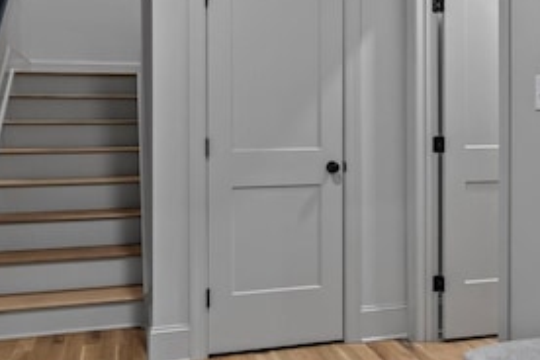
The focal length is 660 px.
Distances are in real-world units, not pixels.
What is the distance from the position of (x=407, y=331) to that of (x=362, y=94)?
4.14 feet

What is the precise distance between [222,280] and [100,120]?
2166mm

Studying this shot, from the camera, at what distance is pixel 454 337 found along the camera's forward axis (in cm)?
339

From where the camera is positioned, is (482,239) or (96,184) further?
(96,184)

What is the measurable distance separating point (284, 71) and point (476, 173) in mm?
1108

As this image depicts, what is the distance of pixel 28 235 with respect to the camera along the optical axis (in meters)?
4.04

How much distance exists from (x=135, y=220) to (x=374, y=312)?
1581mm

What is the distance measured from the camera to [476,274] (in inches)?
133

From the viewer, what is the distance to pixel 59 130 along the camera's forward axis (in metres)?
4.76

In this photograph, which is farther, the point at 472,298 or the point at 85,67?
the point at 85,67

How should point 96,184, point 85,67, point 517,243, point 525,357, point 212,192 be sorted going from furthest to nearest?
point 85,67 → point 96,184 → point 212,192 → point 517,243 → point 525,357

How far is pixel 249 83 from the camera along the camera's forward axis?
3.24 metres

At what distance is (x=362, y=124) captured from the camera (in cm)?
338

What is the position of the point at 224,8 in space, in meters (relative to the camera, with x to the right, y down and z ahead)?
(-0.22, -0.83, 3.20)

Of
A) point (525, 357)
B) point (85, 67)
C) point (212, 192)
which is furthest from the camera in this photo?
point (85, 67)

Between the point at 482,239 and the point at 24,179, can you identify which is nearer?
the point at 482,239

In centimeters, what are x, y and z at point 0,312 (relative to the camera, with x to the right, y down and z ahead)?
(-136, 67, 356)

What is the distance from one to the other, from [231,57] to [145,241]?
110 cm

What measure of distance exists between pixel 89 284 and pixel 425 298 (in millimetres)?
1871

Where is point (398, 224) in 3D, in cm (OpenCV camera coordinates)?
(68, 23, 346)

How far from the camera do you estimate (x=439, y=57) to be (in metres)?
3.27

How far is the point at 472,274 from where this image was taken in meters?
3.37

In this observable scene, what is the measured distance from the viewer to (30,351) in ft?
11.2
